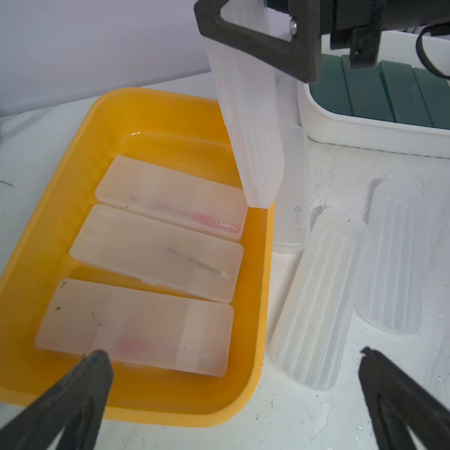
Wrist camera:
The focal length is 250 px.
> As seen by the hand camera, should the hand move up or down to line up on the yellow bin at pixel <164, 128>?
up
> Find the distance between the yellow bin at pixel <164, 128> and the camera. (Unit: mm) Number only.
396
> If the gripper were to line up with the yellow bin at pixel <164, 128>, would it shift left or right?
left
